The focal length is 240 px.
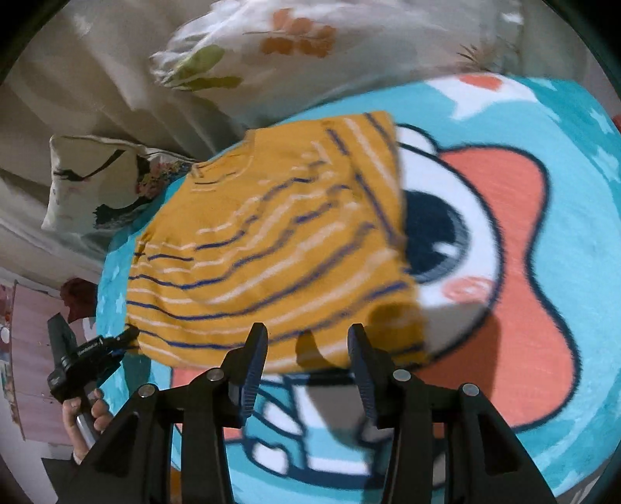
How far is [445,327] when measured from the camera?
5.56 inches

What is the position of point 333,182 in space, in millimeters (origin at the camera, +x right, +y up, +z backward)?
(23, 67, -187)

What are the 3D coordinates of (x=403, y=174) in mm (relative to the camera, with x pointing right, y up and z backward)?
(85, 78, -186)

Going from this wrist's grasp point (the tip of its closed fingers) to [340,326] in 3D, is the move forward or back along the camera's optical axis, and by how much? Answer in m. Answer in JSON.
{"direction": "forward", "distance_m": 0.031}

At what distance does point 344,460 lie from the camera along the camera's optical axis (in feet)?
0.451

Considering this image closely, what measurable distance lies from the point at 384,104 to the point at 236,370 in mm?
283

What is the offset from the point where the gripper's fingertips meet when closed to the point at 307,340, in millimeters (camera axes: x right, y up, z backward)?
(0, -20, -38)

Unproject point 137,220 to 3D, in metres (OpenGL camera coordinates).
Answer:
(-0.370, 0.093, -0.418)

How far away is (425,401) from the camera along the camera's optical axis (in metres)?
0.058

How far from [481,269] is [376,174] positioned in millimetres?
110

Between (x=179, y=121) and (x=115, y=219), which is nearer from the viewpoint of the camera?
(x=179, y=121)

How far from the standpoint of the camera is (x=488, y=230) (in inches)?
5.57

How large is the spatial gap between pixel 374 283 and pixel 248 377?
0.107 metres

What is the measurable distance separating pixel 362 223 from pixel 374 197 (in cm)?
2.4

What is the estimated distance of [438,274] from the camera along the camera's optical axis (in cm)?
15.3

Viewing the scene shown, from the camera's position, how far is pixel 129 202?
34.9 cm

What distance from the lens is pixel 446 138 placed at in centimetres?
17.4

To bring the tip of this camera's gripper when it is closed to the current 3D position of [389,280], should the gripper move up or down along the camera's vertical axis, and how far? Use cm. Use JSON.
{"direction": "up", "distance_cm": 2.4}

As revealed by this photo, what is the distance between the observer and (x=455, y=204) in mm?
159

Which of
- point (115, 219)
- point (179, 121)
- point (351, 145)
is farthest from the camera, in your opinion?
point (115, 219)

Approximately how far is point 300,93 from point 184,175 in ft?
0.903

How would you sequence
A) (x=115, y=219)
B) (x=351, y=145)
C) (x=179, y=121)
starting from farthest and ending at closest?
1. (x=115, y=219)
2. (x=179, y=121)
3. (x=351, y=145)

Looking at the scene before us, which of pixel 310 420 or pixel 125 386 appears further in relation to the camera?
pixel 125 386

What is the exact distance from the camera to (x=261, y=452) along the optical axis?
0.544 feet

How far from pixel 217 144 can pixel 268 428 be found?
427 mm

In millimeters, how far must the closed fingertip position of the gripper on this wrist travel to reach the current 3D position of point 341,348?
42
